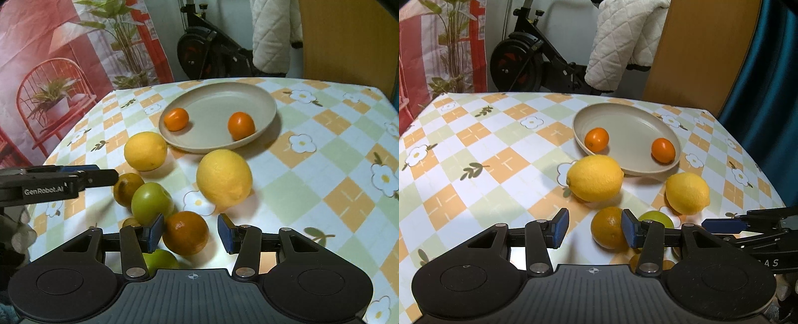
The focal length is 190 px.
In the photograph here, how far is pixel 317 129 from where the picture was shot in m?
0.231

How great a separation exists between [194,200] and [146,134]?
112mm

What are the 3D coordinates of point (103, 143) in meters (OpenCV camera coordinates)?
(-0.194, -0.067, 0.373)

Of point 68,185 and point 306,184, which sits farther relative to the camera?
point 306,184

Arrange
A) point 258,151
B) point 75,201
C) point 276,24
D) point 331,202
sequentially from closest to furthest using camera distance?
1. point 331,202
2. point 258,151
3. point 75,201
4. point 276,24

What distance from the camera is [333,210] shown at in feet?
0.510

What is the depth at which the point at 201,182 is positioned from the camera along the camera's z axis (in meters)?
0.182

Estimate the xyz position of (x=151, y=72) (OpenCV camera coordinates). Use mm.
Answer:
(-247, -632, 1012)

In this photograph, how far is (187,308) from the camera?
0.042 m

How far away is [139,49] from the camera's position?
2.892 ft

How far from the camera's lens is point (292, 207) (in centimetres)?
17.5

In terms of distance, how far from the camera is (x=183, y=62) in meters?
1.277

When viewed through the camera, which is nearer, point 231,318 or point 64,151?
point 231,318

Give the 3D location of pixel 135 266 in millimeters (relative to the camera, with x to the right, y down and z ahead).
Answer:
(-21, 34, 61)

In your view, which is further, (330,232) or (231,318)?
(330,232)

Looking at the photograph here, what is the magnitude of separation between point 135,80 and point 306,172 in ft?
3.525

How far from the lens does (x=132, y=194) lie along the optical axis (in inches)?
8.53

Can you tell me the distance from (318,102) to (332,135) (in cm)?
10.0

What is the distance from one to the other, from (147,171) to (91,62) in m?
0.896

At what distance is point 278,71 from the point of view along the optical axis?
0.630 meters

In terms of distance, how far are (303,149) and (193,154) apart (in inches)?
6.19

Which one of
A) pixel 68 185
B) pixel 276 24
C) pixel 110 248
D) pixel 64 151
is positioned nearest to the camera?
pixel 110 248

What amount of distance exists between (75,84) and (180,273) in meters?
1.063
